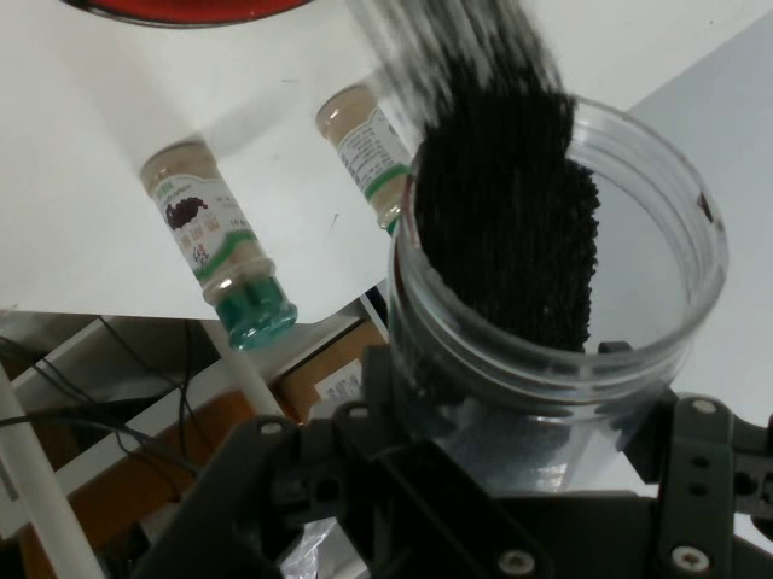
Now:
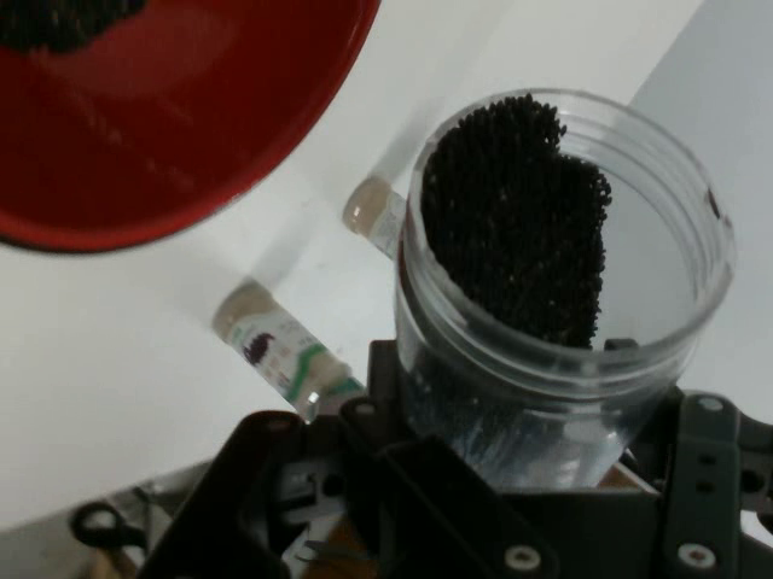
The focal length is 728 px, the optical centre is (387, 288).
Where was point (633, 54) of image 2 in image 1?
[632, 78]
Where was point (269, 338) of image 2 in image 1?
[201, 206]
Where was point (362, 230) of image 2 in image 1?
[333, 137]
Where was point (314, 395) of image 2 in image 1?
[228, 281]
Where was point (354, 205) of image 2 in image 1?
[333, 107]
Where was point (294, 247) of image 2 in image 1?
[256, 124]
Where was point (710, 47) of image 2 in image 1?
[697, 103]
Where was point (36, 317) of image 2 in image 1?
out of view
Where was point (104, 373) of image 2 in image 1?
[7, 173]
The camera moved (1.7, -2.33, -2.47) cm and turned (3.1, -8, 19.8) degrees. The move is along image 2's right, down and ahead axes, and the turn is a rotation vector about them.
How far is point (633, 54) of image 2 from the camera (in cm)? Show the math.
Same point in image 1: (632, 78)
Lens distortion: small
Without the rotation = (632, 78) rotated by (-3.1, 8, -19.8) degrees = (660, 20)
Parallax in y = 20 - 54 = -34 px
Pixels from centre = 20 - 288 = -268 px
Depth = (focal length × move down - pixels from centre × move ahead) / parallax = (728 × (-2.33) - (-268) × (-2.47)) / (-34) = (-1696.24 - 661.96) / (-34) = -2358.2 / (-34) = 69.4 cm
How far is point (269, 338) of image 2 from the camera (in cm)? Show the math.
Same point in image 1: (201, 206)
Lens distortion: small
Without the rotation = (201, 206) rotated by (-3.1, 8, -19.8) degrees = (295, 295)
Parallax in y = 295 - 338 = -43 px
Pixels from centre = 295 - 288 = 7 px
Depth = (focal length × move down - pixels from centre × move ahead) / parallax = (728 × (-2.33) - 7 × (-2.47)) / (-43) = (-1696.24 - (-17.29)) / (-43) = -1678.95 / (-43) = 39.0 cm
